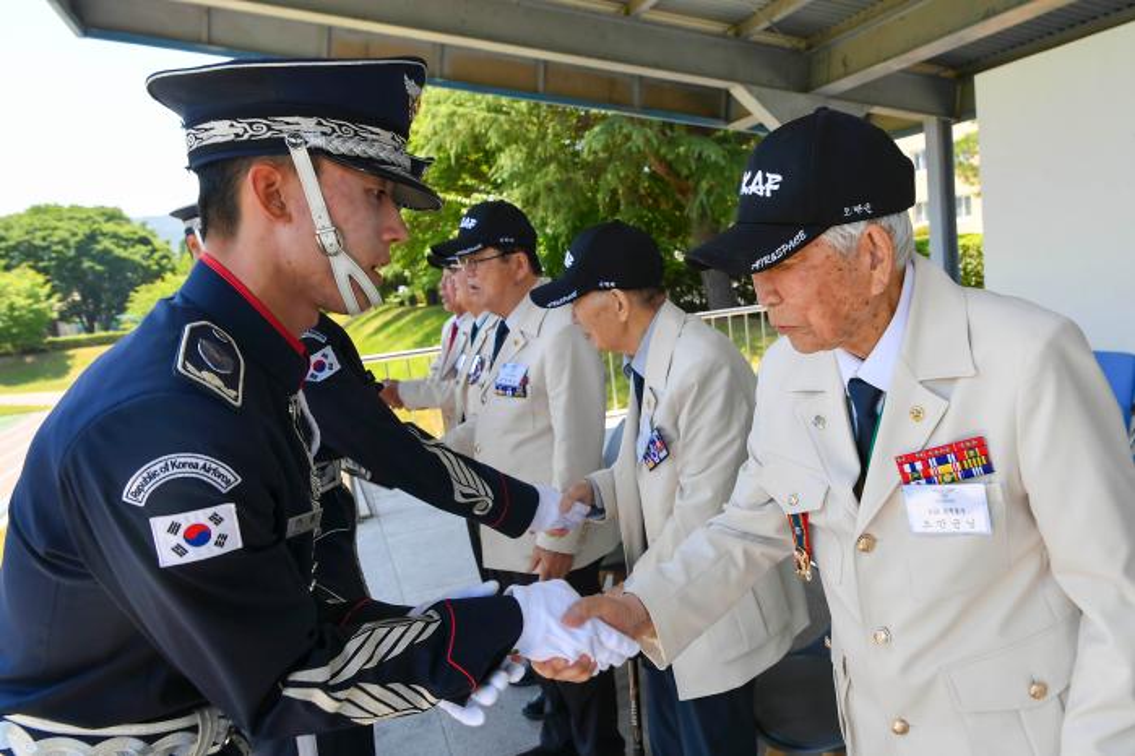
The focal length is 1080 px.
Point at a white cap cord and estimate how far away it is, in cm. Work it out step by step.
Pixel: (330, 232)
Opposite edges: (288, 135), (362, 310)
Span in the image = sqrt((362 - 288)^2 + (310 - 135)^2) = 190 px
True span: about 18.9 cm
Depth = focal length * true span / span in the image = 1080 * 18.9 / 190 = 107.4 cm
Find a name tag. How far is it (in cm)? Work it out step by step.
Pixel: (947, 510)
Opposite edges: (906, 505), (988, 513)
Span in the image = sqrt((988 - 906)^2 + (513 - 505)^2) = 82 px
True span: about 8.0 cm
Depth = focal length * true span / span in the image = 1080 * 8.0 / 82 = 105.4 cm
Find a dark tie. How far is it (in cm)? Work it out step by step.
Pixel: (864, 422)
Opposite edges: (859, 493), (863, 380)
Span in the image = sqrt((863 - 859)^2 + (493 - 380)^2) = 113 px
True span: about 12.4 cm
Depth = focal length * true span / span in the image = 1080 * 12.4 / 113 = 118.5 cm
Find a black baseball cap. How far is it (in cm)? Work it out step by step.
Pixel: (809, 190)
Opposite edges: (690, 262), (893, 140)
Span in the image = sqrt((893 - 690)^2 + (262 - 140)^2) = 237 px
True span: about 23.7 cm
Depth = focal length * true span / span in the image = 1080 * 23.7 / 237 = 108.0 cm
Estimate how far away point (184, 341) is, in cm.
101.4
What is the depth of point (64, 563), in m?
0.983
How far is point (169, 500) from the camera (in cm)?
90.6
